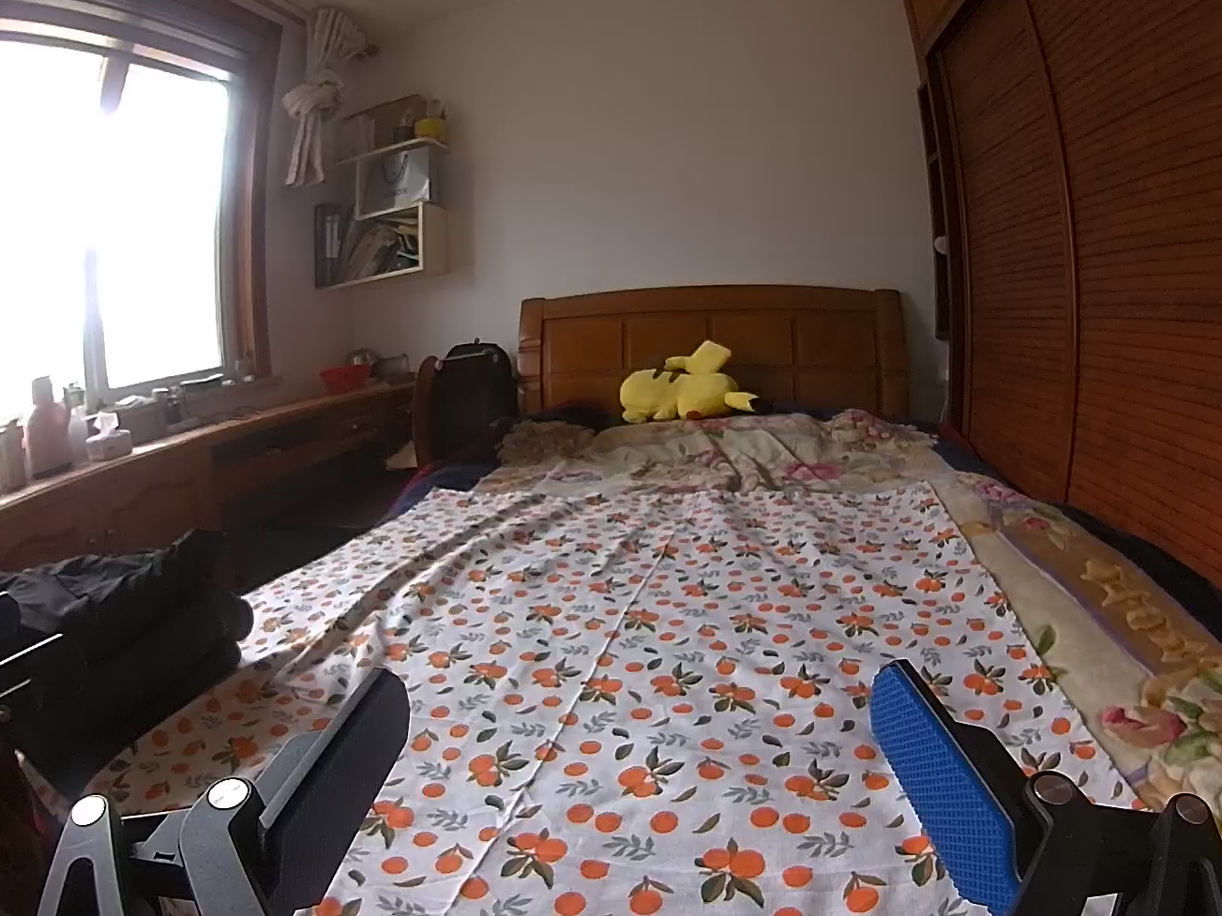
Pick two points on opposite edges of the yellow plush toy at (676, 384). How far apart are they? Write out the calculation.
True span ≈ 37.6 cm
Opposite edges: (620, 396), (727, 375)
Span in pixels = sqrt((727 - 620)^2 + (396 - 375)^2) = 109 px
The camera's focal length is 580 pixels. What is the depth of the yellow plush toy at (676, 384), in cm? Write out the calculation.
Depth = focal length * true span / span in pixels = 580 * 37.6 / 109 = 200.1 cm
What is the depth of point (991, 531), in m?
0.82
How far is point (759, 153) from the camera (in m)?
1.94
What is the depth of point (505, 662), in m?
0.65
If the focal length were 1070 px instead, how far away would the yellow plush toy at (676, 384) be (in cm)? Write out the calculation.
Depth = focal length * true span / span in pixels = 1070 * 37.6 / 109 = 369.1 cm
